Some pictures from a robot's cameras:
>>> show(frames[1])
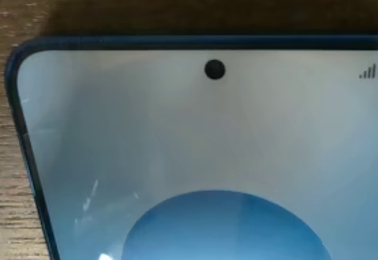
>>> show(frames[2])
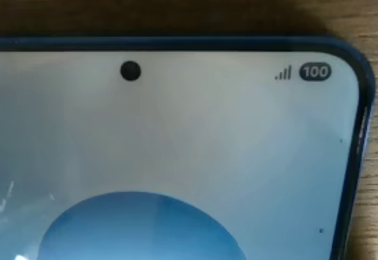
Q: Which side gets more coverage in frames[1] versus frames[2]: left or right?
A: left
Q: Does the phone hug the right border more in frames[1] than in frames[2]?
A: yes
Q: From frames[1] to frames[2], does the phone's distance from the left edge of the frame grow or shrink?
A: shrink
